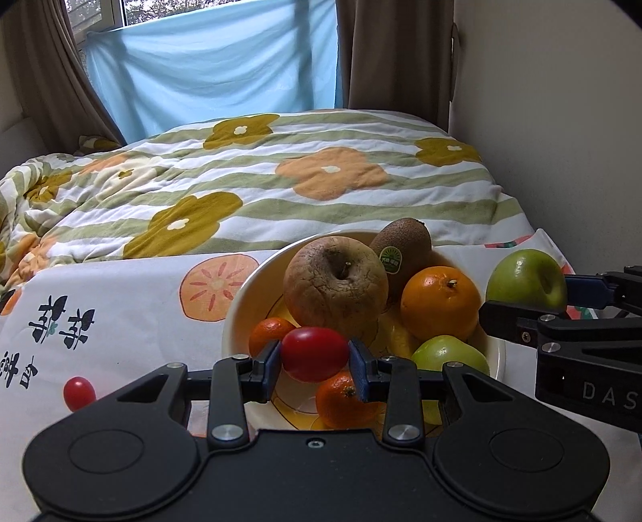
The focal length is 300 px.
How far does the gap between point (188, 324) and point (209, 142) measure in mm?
923

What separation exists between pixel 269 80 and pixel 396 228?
135.8 centimetres

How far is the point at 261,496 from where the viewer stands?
44 mm

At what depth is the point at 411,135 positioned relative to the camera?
905 mm

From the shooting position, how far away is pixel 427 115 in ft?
3.859

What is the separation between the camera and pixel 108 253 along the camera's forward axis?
601 millimetres

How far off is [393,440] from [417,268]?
0.585 feet

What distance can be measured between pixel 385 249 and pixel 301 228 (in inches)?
15.26

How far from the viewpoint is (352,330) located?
0.186 metres

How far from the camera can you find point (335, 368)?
0.137 meters

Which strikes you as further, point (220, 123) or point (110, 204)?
point (220, 123)

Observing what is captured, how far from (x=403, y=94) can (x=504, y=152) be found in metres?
0.566

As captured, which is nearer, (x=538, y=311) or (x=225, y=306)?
(x=538, y=311)

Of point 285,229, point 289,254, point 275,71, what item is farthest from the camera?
point 275,71

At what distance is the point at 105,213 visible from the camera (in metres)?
0.721

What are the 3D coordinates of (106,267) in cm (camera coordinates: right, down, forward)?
(-25.3, -1.3, 29.8)

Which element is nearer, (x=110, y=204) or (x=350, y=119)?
(x=110, y=204)

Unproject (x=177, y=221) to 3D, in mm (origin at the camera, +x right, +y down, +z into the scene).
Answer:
(-320, -131, 633)

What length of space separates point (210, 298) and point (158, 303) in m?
0.055

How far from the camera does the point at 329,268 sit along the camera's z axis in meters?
0.189

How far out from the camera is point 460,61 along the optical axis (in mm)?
899

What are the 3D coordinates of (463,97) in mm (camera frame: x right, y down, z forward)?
(621, -760, 974)

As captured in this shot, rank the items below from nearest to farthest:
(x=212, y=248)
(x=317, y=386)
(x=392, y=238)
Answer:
(x=317, y=386), (x=392, y=238), (x=212, y=248)
